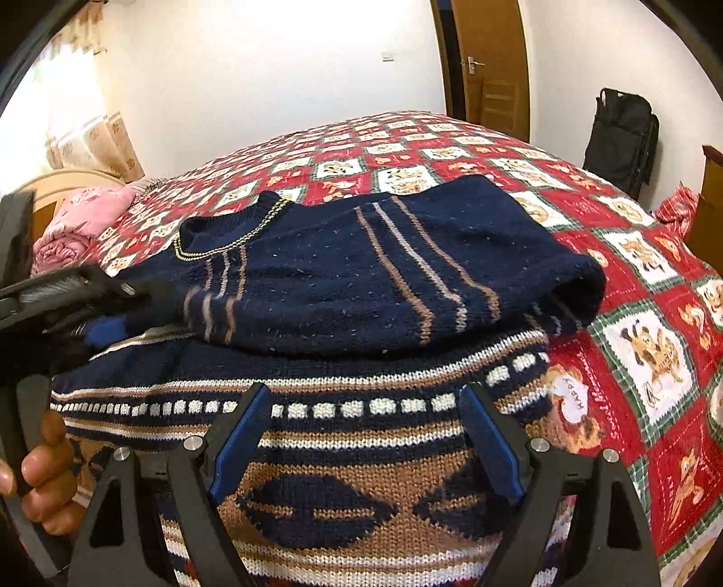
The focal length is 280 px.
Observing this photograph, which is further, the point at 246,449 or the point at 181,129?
the point at 181,129

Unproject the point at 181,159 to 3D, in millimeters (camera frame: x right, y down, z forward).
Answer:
(-1419, -1176, 1568)

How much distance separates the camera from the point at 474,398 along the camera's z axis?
0.309ft

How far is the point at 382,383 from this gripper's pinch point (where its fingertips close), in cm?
0.8

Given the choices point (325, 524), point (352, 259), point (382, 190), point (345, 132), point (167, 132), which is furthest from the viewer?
point (167, 132)

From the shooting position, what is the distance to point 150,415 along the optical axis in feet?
0.43

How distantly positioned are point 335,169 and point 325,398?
40.3 centimetres

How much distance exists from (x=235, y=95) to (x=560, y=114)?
2.55 m

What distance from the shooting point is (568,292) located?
4.78 inches

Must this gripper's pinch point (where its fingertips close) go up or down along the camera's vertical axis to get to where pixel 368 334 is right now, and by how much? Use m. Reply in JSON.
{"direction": "up", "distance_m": 0.025}

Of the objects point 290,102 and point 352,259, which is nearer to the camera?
point 352,259

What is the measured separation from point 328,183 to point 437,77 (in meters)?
2.19

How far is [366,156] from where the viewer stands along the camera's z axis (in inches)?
17.68

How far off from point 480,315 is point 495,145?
506 mm

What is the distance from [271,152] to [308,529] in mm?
946

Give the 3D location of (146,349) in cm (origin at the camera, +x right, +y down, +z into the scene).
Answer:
(-17.8, 3.1, 17.4)

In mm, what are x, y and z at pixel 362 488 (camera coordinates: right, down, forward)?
(-1, 73, 98)

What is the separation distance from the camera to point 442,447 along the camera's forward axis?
0.10m

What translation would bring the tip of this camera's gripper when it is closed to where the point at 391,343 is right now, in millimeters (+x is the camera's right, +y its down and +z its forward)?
(12, -21, 5)

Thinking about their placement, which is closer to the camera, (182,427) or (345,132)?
(182,427)

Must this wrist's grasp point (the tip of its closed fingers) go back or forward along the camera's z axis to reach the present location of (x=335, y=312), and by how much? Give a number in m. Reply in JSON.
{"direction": "forward", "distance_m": 0.027}

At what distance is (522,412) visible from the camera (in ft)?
0.32

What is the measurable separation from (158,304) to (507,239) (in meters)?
0.23

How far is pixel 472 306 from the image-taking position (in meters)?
0.13

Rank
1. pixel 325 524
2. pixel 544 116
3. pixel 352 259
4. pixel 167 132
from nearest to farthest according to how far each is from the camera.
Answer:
pixel 325 524 < pixel 352 259 < pixel 167 132 < pixel 544 116

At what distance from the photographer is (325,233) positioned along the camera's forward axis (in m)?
0.22

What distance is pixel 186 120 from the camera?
4.554 feet
